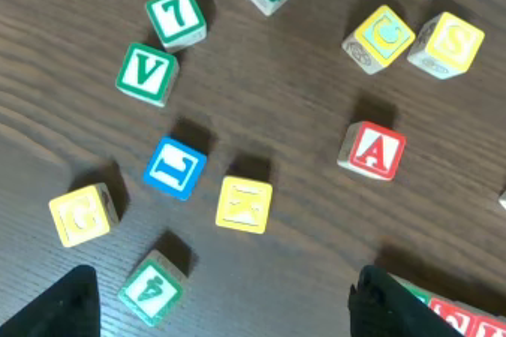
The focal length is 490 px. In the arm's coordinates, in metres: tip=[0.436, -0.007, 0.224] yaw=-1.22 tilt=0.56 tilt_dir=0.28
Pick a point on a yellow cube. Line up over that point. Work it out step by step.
Yellow cube: at (246, 193)
Where the gripper would land: (205, 208)
Error right in the image ≈ 0.024 m
Error up in the image ≈ 0.010 m
Image right, in the arm's axes = (cos(yaw), sin(yaw)) = (cos(-1.22), sin(-1.22)) = (0.344, -0.939)
Image up, in the arm's axes = (-sin(yaw), cos(yaw)) = (0.939, 0.344)
Move = error right × image right + error up × image up = 0.024 × (0.344, -0.939) + 0.010 × (0.939, 0.344) = (0.018, -0.019) m
Goal = tip + move = (0.436, -0.007) + (0.018, -0.019) = (0.454, -0.026) m
Distance to move = √(0.018² + (-0.019)²) = 0.026 m
Lined up already (within 0.02 m)? 0.026 ≥ 0.02, so no
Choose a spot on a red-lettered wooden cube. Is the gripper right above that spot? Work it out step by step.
Red-lettered wooden cube: at (373, 146)
Where the gripper would land: (205, 208)
Error right in the image ≈ 0.102 m
Error up in the image ≈ 0.040 m
Image right, in the arm's axes = (cos(yaw), sin(yaw)) = (cos(-1.22), sin(-1.22)) = (0.344, -0.939)
Image up, in the arm's axes = (-sin(yaw), cos(yaw)) = (0.939, 0.344)
Move = error right × image right + error up × image up = 0.102 × (0.344, -0.939) + 0.040 × (0.939, 0.344) = (0.073, -0.082) m
Goal = tip + move = (0.436, -0.007) + (0.073, -0.082) = (0.509, -0.089) m
Distance to move = √(0.073² + (-0.082)²) = 0.110 m
Lined up (within 0.02 m)? 0.110 ≥ 0.02, so no
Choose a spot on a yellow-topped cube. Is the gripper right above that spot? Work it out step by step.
Yellow-topped cube: at (383, 36)
Where the gripper would land: (205, 208)
Error right in the image ≈ 0.109 m
Error up in the image ≈ 0.109 m
Image right, in the arm's axes = (cos(yaw), sin(yaw)) = (cos(-1.22), sin(-1.22)) = (0.344, -0.939)
Image up, in the arm's axes = (-sin(yaw), cos(yaw)) = (0.939, 0.344)
Move = error right × image right + error up × image up = 0.109 × (0.344, -0.939) + 0.109 × (0.939, 0.344) = (0.140, -0.065) m
Goal = tip + move = (0.436, -0.007) + (0.140, -0.065) = (0.576, -0.072) m
Distance to move = √(0.140² + (-0.065)²) = 0.154 m
Lined up (within 0.02 m)? 0.154 ≥ 0.02, so no
